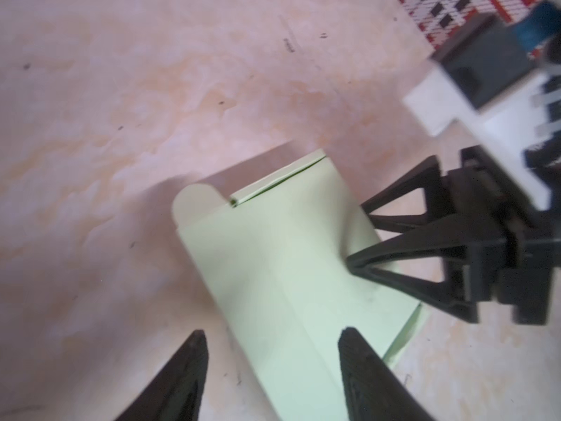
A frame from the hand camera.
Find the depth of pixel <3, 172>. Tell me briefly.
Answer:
About 148 mm.
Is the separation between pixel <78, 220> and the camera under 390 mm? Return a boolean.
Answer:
true
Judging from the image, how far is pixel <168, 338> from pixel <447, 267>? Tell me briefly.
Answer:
Roughly 181 mm.
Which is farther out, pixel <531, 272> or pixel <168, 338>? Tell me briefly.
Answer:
Pixel <168, 338>, it's more distant.
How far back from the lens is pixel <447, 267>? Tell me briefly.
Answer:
145 mm from the camera.
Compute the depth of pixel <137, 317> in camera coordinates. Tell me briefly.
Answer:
Close to 154 mm.
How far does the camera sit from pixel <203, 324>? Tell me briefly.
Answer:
I'd estimate 168 mm.
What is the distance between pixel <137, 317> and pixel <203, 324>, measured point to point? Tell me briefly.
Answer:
~42 mm
